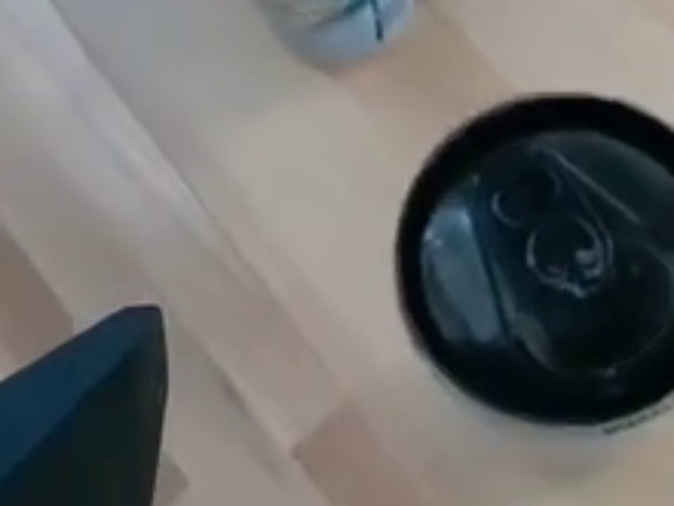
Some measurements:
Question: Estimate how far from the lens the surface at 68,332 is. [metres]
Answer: 0.505 metres

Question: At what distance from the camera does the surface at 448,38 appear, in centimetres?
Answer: 34.0 centimetres

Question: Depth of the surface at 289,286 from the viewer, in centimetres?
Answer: 33.1 centimetres

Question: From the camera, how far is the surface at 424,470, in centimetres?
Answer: 30.8 centimetres

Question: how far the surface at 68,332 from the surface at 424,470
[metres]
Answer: 0.255 metres

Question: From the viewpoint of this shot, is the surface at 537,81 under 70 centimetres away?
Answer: Yes

